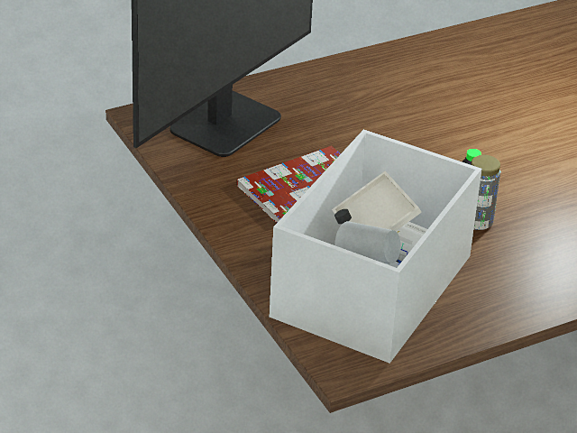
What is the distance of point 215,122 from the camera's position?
382.6 cm

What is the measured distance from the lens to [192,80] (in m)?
3.657

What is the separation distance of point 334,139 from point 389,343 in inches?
29.27

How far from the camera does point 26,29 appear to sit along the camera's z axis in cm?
561.8

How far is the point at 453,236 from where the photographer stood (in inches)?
131.63

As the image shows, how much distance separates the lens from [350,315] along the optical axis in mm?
3217

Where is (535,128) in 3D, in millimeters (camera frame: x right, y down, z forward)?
(562, -200, 3890)

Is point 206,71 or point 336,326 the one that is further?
point 206,71

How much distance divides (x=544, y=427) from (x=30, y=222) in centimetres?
155.2

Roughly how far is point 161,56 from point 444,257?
2.371 ft

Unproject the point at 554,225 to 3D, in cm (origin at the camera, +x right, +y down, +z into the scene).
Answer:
(55.8, 1.8, 360.2)

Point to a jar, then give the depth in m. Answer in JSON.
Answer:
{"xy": [487, 190], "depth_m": 3.509}

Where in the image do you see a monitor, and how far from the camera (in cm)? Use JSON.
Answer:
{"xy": [206, 66], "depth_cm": 367.8}

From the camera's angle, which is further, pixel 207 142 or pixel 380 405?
pixel 380 405

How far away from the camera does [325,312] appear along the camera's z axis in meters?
3.245

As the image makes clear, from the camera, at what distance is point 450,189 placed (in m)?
3.426

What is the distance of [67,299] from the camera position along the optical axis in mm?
4532

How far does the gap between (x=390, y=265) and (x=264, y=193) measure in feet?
1.513

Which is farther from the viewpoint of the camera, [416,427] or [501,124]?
[416,427]
